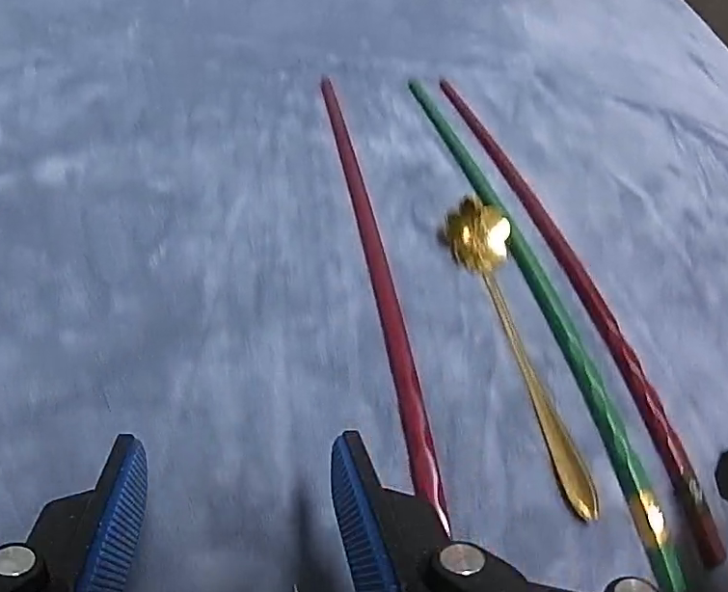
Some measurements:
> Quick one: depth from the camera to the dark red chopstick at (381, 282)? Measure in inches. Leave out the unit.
7.8
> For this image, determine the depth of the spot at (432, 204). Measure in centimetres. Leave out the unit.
22.8
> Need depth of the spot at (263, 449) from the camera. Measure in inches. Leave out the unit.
6.3
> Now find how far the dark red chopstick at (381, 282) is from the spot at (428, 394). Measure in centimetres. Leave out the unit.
4.1
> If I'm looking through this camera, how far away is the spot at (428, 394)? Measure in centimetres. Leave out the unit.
18.2
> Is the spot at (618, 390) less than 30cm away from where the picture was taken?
Yes.
